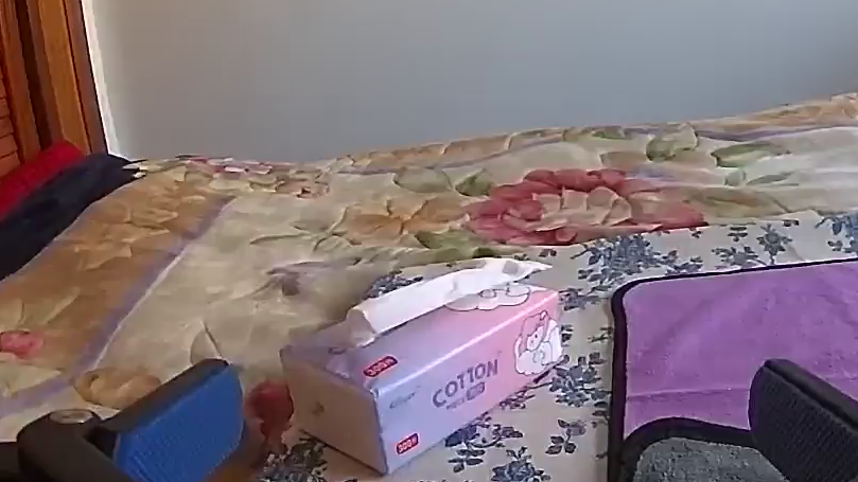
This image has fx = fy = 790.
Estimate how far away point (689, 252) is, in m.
0.68
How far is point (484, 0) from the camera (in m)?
1.83
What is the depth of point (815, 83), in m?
1.82
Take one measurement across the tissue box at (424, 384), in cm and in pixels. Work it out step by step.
Physical size ≈ 17.4 cm
Endpoints: (296, 422), (561, 345)
Size in pixels = √((561 - 296)² + (422 - 345)²) = 276 px
